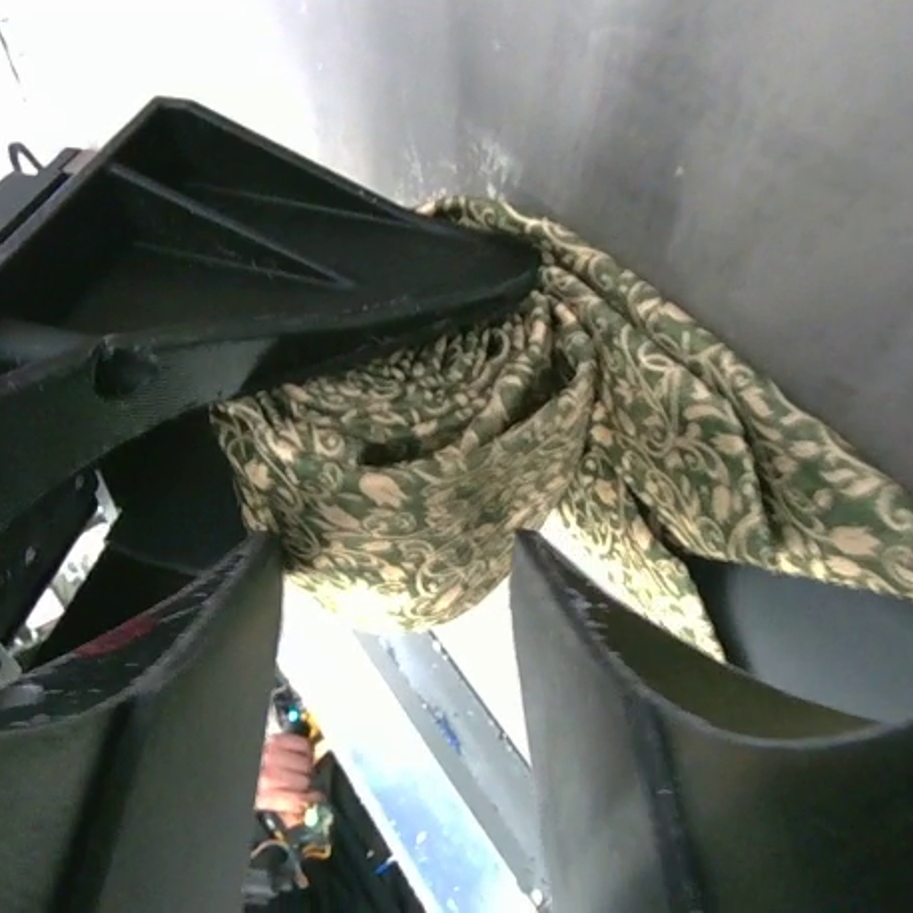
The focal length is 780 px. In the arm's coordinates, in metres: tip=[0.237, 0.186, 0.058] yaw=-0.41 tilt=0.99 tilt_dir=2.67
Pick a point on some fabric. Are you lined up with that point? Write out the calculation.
Fabric: pixel (591, 419)
Where the gripper would land if lowered straight down: (397, 547)
Gap right in the image ≈ 0.006 m
Gap up in the image ≈ 0.018 m
Image right, in the arm's axes = (cos(yaw), sin(yaw)) = (cos(-0.41), sin(-0.41)) = (0.917, -0.399)
Image up, in the arm's axes = (-sin(yaw), cos(yaw)) = (0.399, 0.917)
Move = gap right × image right + gap up × image up = 0.006 × (0.917, -0.399) + 0.018 × (0.399, 0.917) = (0.013, 0.014) m
Target = tip + move = (0.237, 0.186) + (0.013, 0.014) = (0.250, 0.200) m
Distance to move = √(0.013² + 0.014²) = 0.019 m
Lined up (within 0.02 m)? 0.019 < 0.02, so yes
